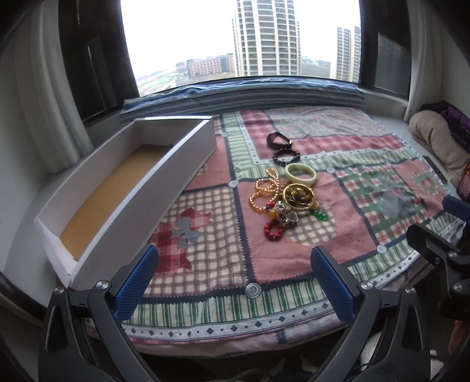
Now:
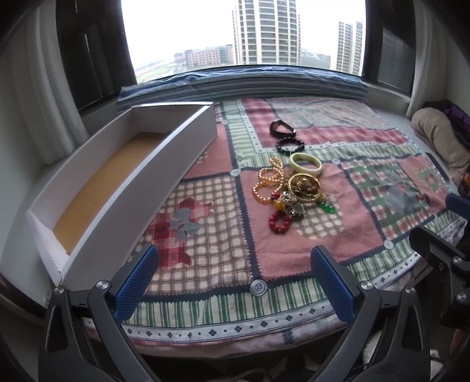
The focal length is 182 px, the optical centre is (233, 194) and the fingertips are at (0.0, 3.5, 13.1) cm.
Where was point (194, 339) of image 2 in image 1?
[193, 337]
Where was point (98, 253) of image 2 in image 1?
[105, 259]
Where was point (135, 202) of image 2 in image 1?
[140, 212]
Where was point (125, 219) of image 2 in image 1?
[131, 228]
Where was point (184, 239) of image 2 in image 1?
[185, 246]
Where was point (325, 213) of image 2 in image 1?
[318, 220]
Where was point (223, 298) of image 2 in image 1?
[220, 300]
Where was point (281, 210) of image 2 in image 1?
[275, 219]
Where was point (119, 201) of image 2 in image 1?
[125, 211]
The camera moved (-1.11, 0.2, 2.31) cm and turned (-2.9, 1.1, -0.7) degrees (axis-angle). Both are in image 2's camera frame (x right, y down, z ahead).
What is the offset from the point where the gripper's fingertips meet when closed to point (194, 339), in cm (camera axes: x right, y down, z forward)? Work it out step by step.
In image 1: (193, 337)
Lens distortion: large, but it has little effect on this depth
Corrected for the turn = (193, 337) rotated by (2.9, -1.1, 0.7) degrees = (189, 323)
Shift in y = 323 − 339 = -16 px
Pixels from centre = 323 − 194 = 129 px
Depth = (focal length × move down − pixels from centre × move ahead) ÷ shift = (182 × 0.2 − 129 × 2.31) ÷ (-16) = (36.4 − 297.99) ÷ (-16) = -261.59 ÷ (-16) = 16.3 cm
Right of the camera ≈ -4.8 cm
Down from the camera ≈ 17.5 cm
Offset = (right, down, depth) − fingertips = (-4.8, 17.5, 16.3) − (0.0, 3.5, 13.1) = (-4.8, 14.0, 3.2) cm
Between the fingers? no
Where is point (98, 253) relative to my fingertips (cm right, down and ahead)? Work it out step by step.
In image 1: (105, 259)
Lens distortion: too large to triangulate
Depth ≈ 19.7 cm
Right of the camera ≈ -19.4 cm
Down from the camera ≈ 8.5 cm
Offset = (right, down, depth) − fingertips = (-19.4, 8.5, 19.7) − (0.0, 3.5, 13.1) = (-19.4, 5.0, 6.6) cm
Between the fingers? no
